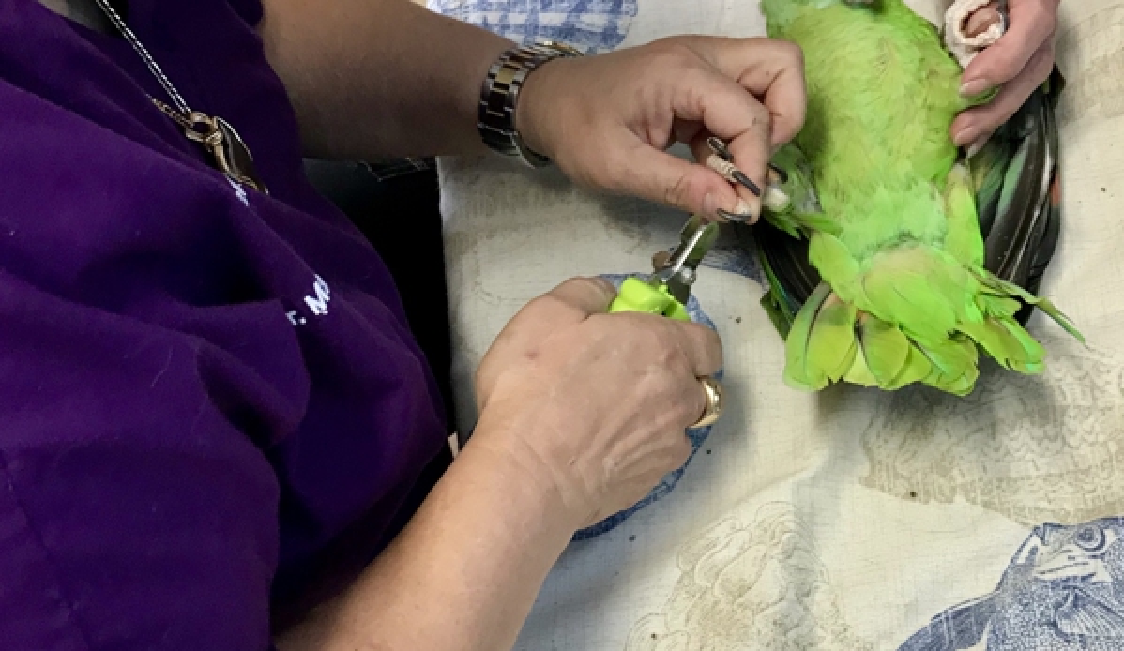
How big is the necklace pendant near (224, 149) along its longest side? Somewhere around 4.3 centimetres.
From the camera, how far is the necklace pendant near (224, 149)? The necklace pendant near (224, 149) sits about 50.6 centimetres away.
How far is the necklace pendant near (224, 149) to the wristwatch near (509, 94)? Roughly 20.2 centimetres in a straight line.
